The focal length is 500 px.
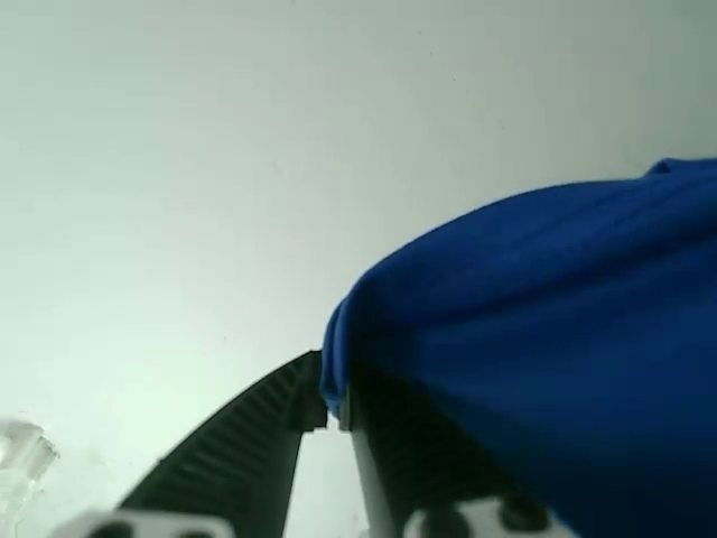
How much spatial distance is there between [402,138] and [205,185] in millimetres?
126

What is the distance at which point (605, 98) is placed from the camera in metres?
0.293

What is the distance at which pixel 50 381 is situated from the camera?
37.8cm

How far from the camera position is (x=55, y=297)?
1.156ft

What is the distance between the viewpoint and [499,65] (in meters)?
0.289

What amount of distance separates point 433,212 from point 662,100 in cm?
14.5

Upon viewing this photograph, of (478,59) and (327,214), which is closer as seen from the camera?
(478,59)

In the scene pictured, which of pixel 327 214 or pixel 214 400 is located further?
pixel 214 400

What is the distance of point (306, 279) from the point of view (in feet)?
1.109

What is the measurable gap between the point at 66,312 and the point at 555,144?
0.343 meters

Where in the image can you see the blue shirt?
(538, 326)

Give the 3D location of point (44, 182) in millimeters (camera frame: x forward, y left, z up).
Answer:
(324, 199, 56)

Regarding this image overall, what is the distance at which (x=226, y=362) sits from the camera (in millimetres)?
361

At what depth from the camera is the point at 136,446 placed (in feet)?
1.308

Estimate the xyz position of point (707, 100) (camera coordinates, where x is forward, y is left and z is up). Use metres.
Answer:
(0.291, -0.202, 0.098)

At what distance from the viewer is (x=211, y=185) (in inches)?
12.51

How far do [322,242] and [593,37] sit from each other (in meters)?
0.195
